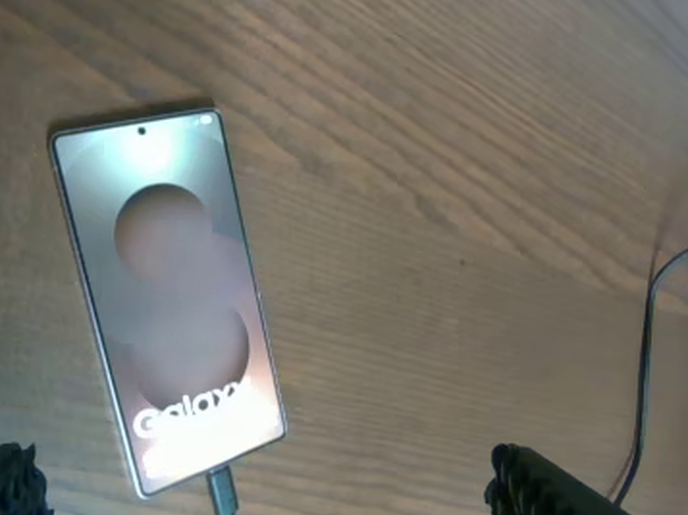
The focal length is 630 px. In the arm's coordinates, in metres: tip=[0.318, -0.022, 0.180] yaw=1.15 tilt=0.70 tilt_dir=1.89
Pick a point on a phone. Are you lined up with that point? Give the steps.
Phone: at (143, 170)
Where the gripper would land if lowered vertically: (30, 337)
Offset right in the image: about 0.043 m
Offset up in the image: about 0.071 m
Image right, in the arm's axes = (cos(yaw), sin(yaw)) = (cos(1.15), sin(1.15)) = (0.408, 0.913)
Image up, in the arm's axes = (-sin(yaw), cos(yaw)) = (-0.913, 0.408)
Move = offset right * image right + offset up * image up = 0.043 * (0.408, 0.913) + 0.071 * (-0.913, 0.408) = (-0.047, 0.068) m
New position = tip + move = (0.318, -0.022) + (-0.047, 0.068) = (0.271, 0.046) m
Distance to move = sqrt((-0.047)^2 + 0.068^2) = 0.083 m
Lined up (within 0.02 m)? 0.083 >= 0.02, so no
